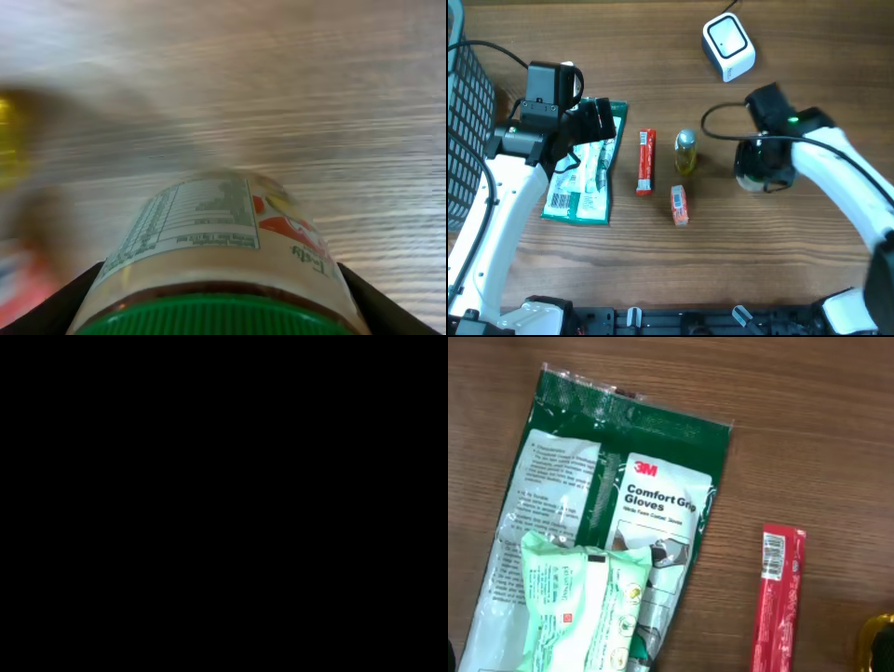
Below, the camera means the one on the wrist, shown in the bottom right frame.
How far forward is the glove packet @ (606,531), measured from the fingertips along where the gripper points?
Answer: 0.163m
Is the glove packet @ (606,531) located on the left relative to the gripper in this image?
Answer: yes
